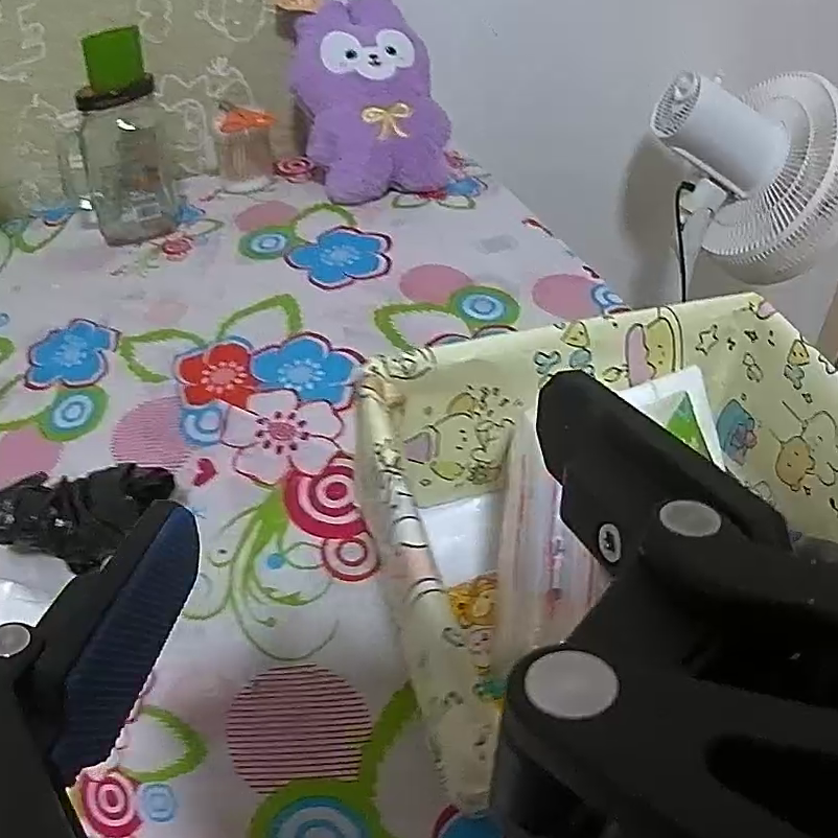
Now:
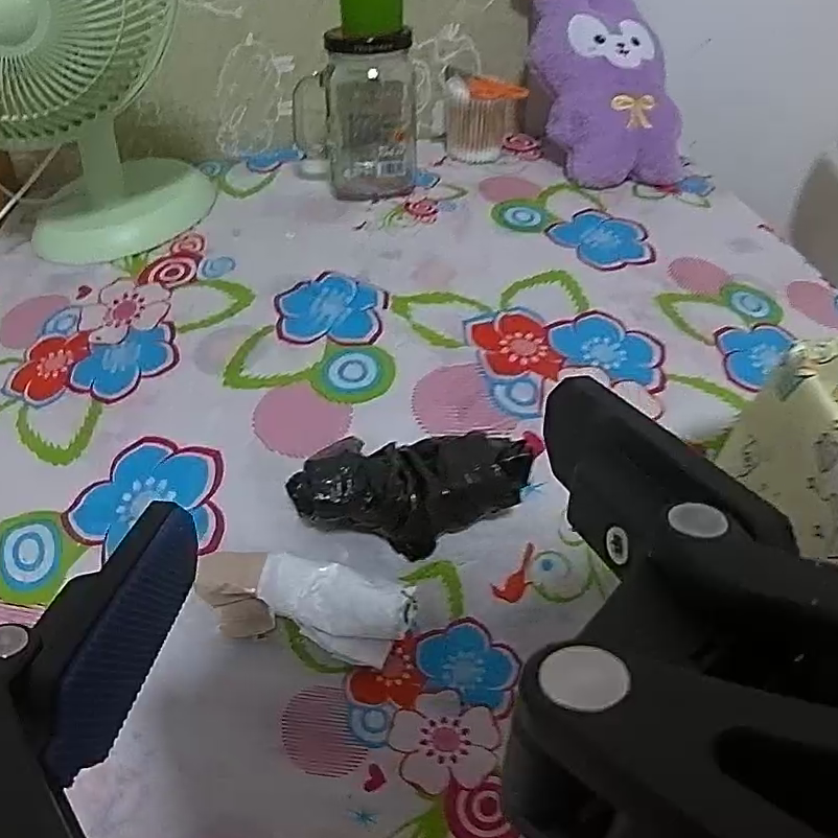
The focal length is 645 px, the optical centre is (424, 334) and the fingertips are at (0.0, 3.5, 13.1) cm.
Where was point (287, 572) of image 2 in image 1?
out of view
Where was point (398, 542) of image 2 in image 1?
[72, 561]
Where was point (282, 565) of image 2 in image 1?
out of view
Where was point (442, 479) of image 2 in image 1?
[91, 507]
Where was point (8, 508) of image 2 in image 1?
out of view
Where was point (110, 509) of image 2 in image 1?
out of view
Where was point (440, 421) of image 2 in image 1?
[131, 452]
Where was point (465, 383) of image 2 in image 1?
[161, 416]
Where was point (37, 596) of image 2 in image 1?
out of view
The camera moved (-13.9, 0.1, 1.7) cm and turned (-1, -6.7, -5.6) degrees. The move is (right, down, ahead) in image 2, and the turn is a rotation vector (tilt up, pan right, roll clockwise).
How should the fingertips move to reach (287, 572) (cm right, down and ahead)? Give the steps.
Same point in image 1: out of view, so can't triangulate
Estimated depth ≈ 24.1 cm
Right of the camera ≈ -5.5 cm
Down from the camera ≈ 9.5 cm
Offset = (right, down, depth) - fingertips = (-5.5, 9.5, 24.1) - (0.0, 3.5, 13.1) = (-5.5, 6.0, 11.0) cm
Between the fingers? no
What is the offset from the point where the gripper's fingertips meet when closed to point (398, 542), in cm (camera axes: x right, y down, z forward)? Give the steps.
Same point in image 1: (72, 561)
Lens distortion: too large to triangulate
Estimated depth ≈ 26.7 cm
Right of the camera ≈ -1.1 cm
Down from the camera ≈ 9.0 cm
Offset = (right, down, depth) - fingertips = (-1.1, 9.0, 26.7) - (0.0, 3.5, 13.1) = (-1.1, 5.5, 13.6) cm
Between the fingers? no
